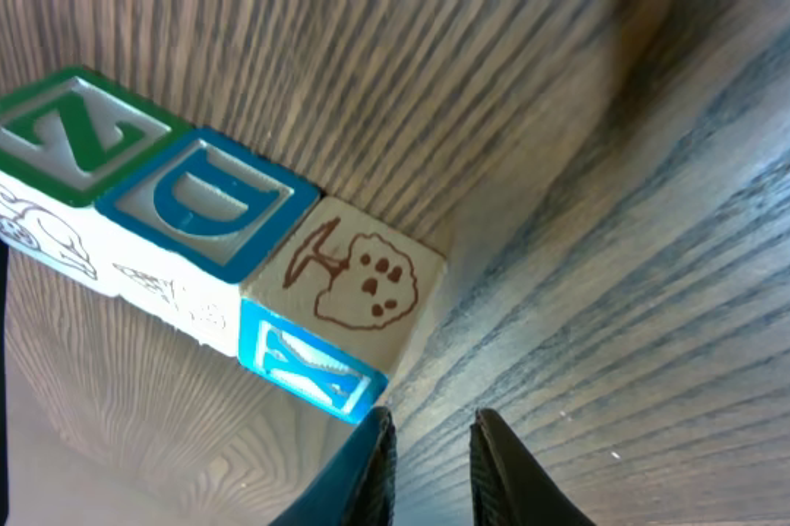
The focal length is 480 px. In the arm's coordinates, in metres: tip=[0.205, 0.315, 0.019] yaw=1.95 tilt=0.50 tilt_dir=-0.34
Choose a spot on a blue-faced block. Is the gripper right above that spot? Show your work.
Blue-faced block: pixel (211, 205)
Where the gripper would land: (472, 325)
Offset right in the image ≈ -0.049 m
Offset up in the image ≈ 0.034 m
Image right, in the arm's axes = (cos(yaw), sin(yaw)) = (cos(1.95), sin(1.95)) = (-0.370, 0.929)
Image up, in the arm's axes = (-sin(yaw), cos(yaw)) = (-0.929, -0.370)
Move = offset right * image right + offset up * image up = -0.049 * (-0.370, 0.929) + 0.034 * (-0.929, -0.370) = (-0.013, -0.058) m
Target = tip + move = (0.205, 0.315) + (-0.013, -0.058) = (0.192, 0.257) m
Distance to move = sqrt((-0.013)^2 + (-0.058)^2) = 0.059 m
Lined up (within 0.02 m)? 0.059 >= 0.02, so no
